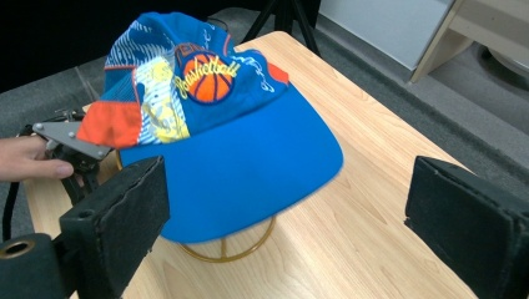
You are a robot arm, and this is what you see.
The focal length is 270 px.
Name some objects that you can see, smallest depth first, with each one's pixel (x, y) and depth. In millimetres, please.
- blue baseball cap: [240, 145], 167 mm
- gold wire stand: [223, 257], 356 mm

